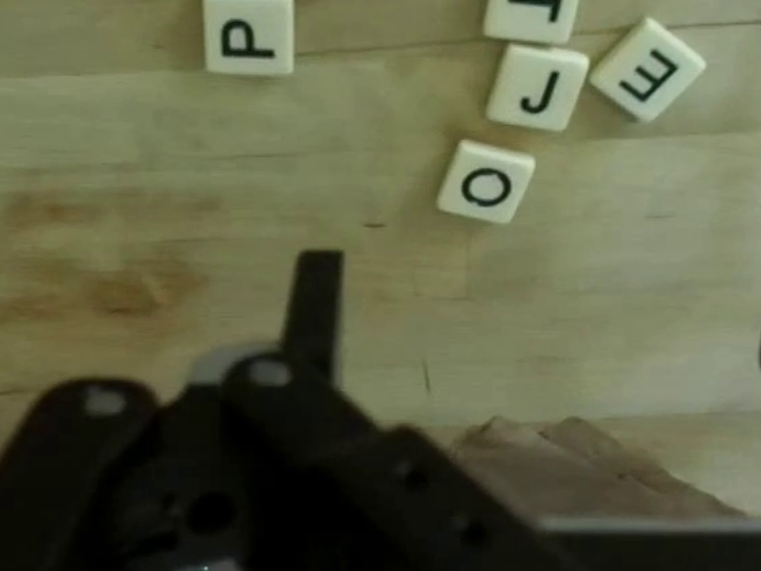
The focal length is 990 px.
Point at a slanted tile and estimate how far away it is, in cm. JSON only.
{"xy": [649, 68], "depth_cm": 21.7}
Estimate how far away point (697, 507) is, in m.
0.301
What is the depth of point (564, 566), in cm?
7.9
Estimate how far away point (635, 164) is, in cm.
23.6
